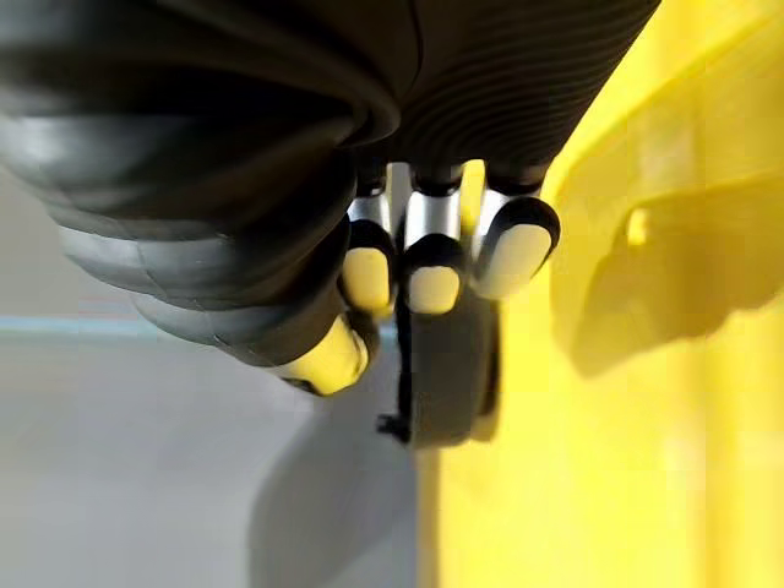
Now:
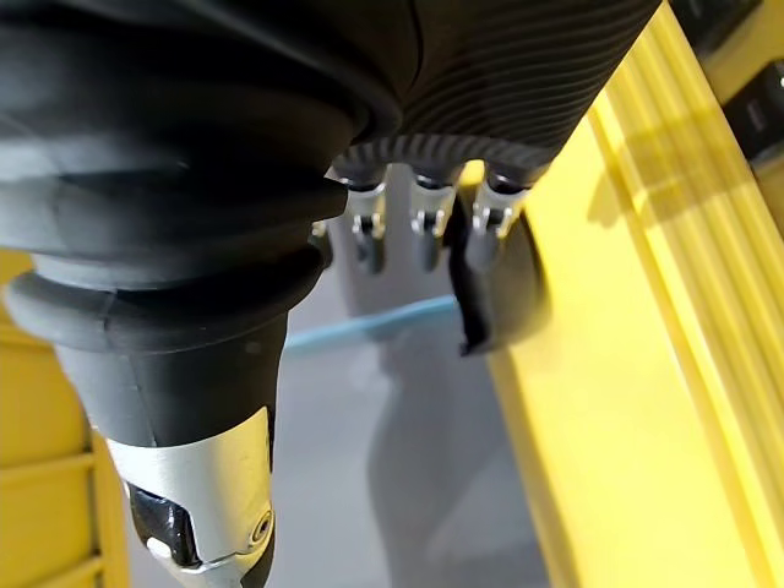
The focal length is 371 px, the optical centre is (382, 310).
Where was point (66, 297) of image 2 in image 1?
moved
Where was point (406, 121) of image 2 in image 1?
on the gripper
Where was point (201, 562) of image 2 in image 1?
moved
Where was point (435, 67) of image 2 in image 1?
on the gripper
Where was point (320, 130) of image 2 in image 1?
on the gripper
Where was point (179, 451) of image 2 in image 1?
moved
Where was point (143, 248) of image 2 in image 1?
on the gripper
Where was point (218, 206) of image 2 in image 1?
on the gripper
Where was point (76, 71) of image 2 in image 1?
on the gripper
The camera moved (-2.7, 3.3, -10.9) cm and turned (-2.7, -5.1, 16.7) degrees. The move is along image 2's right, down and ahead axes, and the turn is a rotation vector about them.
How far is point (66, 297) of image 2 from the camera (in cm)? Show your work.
Same point in image 1: it moved, so can't triangulate
Estimated depth ≈ 5.3 cm
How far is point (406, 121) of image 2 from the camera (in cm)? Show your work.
Same point in image 1: it moves with the camera, so can't triangulate
Estimated depth ≈ 8.2 cm
